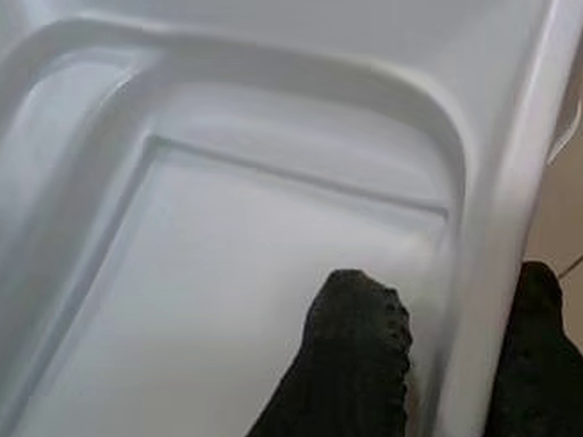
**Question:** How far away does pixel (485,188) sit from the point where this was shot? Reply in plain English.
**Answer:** Maybe 9 cm.

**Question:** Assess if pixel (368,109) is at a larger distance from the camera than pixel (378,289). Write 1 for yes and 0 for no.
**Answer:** 1

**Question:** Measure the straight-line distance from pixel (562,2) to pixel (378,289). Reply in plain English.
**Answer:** Best guess: 5 cm.

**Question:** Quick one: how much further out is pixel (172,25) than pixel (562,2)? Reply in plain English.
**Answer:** Roughly 4 cm farther from the camera.

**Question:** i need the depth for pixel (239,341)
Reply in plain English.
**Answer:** Roughly 13 cm from the viewpoint.

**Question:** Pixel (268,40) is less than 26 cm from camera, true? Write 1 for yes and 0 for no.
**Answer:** 1

